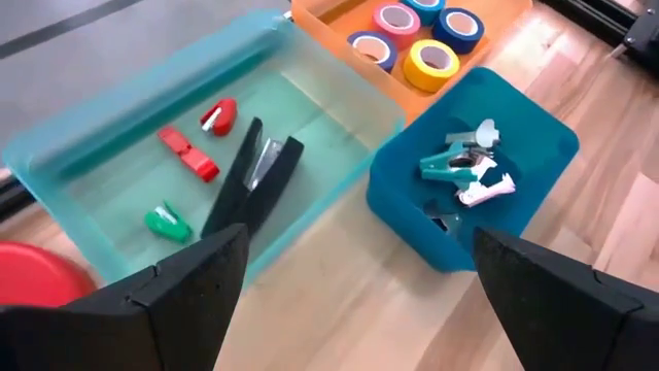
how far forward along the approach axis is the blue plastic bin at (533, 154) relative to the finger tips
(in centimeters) About 25.1 cm
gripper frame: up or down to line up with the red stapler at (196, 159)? Down
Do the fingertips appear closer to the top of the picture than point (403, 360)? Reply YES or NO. YES
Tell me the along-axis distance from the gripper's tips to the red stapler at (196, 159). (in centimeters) About 19.7 cm
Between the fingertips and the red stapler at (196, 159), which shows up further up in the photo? The red stapler at (196, 159)
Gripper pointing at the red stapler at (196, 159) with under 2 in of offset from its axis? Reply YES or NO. NO
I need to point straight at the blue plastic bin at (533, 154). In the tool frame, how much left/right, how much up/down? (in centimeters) Right: 20.6 cm and down: 3.1 cm
